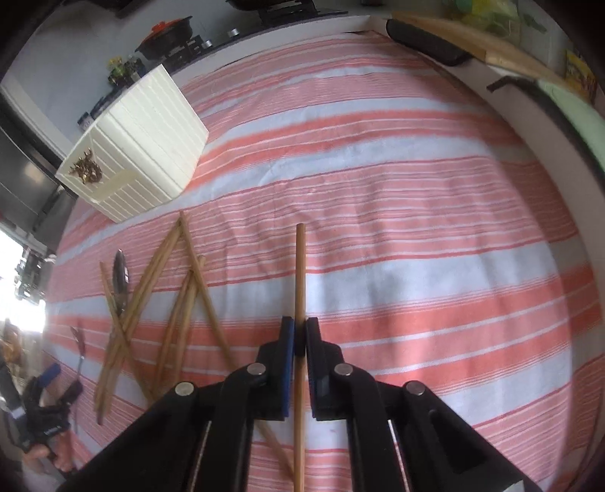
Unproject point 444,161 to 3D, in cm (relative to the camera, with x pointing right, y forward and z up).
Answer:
(11.8, 14.8, 8.1)

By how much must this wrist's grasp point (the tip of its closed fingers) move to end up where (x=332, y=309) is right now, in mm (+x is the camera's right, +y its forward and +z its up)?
(19, 2, 9)

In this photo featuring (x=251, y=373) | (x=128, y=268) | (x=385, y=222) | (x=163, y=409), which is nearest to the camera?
(x=163, y=409)

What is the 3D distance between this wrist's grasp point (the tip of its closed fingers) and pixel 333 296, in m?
0.03

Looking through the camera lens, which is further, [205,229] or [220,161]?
[220,161]

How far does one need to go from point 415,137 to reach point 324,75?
0.18m

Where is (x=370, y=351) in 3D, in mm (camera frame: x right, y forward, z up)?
(39, 116, -49)

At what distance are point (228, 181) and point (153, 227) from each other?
9.7cm

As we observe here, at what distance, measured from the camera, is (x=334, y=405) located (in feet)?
0.20

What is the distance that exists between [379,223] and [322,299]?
0.200 feet

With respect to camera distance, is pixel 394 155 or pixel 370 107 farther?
pixel 370 107

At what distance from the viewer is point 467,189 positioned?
134 millimetres

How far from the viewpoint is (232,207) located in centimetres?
18.7

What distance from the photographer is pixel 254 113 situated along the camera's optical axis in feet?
0.79

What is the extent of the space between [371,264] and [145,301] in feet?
0.62

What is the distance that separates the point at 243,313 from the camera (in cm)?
14.7

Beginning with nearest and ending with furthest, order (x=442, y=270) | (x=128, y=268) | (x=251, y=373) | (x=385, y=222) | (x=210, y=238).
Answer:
1. (x=251, y=373)
2. (x=442, y=270)
3. (x=385, y=222)
4. (x=210, y=238)
5. (x=128, y=268)

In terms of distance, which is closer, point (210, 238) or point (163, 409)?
point (163, 409)

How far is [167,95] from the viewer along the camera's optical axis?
0.17 meters

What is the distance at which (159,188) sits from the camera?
200 mm

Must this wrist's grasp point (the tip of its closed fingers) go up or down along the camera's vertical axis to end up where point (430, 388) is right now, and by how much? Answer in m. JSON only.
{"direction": "down", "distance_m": 0.033}

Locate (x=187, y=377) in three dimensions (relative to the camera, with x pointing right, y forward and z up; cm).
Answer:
(-8.0, 13.9, -8.3)

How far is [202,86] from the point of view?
15.23 inches

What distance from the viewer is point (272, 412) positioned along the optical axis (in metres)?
0.06

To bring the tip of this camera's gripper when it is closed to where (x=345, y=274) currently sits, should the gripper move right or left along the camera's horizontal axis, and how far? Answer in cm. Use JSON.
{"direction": "right", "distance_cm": 2.7}

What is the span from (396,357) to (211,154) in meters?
0.26

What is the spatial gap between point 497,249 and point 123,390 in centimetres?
32.8
